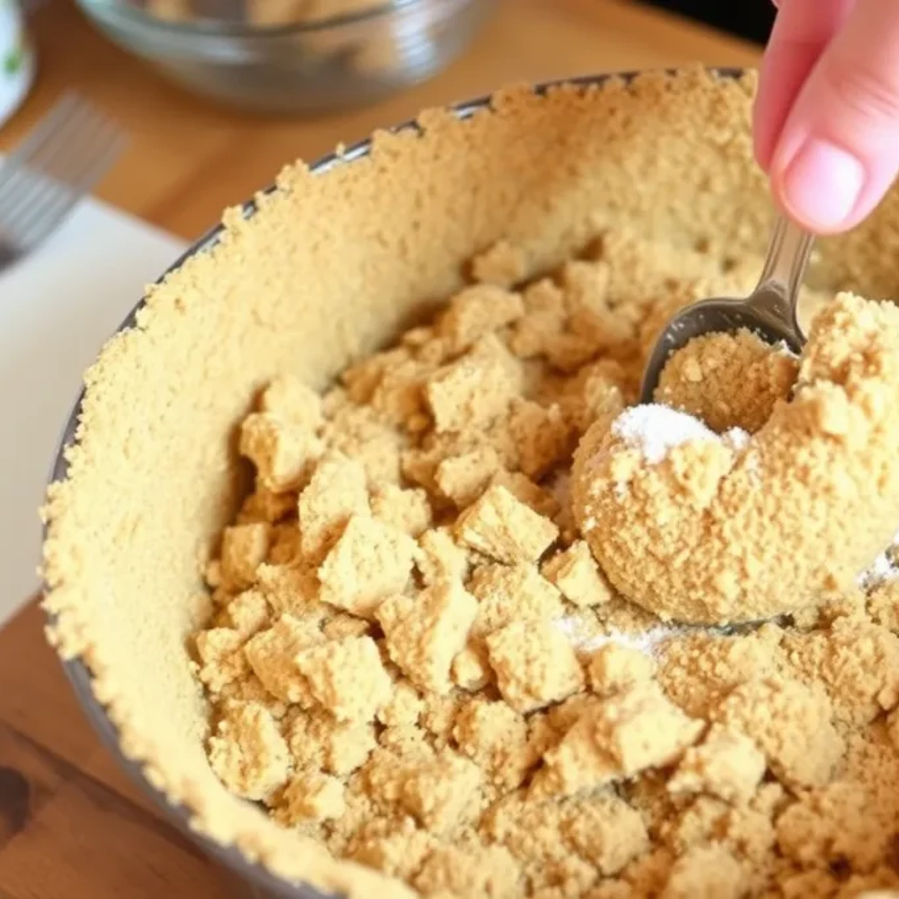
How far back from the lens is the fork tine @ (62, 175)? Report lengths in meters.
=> 0.444m
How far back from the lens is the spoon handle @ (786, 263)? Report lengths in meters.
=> 0.349m
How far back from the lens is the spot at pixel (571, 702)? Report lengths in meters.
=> 0.327m
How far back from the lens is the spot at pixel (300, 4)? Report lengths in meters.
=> 0.422m
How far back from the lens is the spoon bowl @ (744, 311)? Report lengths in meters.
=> 0.358m
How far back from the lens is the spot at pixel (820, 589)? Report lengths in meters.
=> 0.331m
